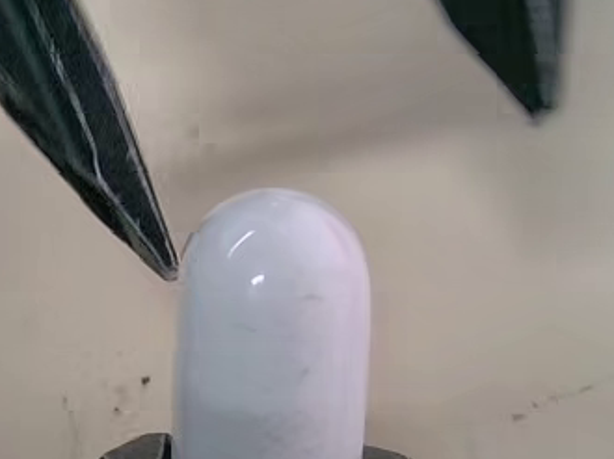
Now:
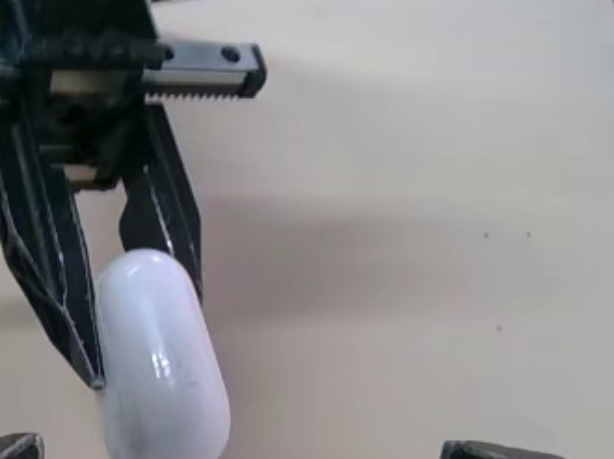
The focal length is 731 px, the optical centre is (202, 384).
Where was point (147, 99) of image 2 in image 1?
out of view
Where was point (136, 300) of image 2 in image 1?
moved
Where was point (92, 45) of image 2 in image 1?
out of view
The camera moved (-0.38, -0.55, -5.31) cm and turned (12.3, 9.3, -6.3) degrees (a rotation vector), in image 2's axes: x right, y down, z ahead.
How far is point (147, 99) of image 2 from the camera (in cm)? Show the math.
In image 1: out of view, so can't triangulate
Estimated depth: about 19.0 cm
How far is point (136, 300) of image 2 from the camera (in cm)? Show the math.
In image 1: it moved, so can't triangulate
Estimated depth: about 14.7 cm
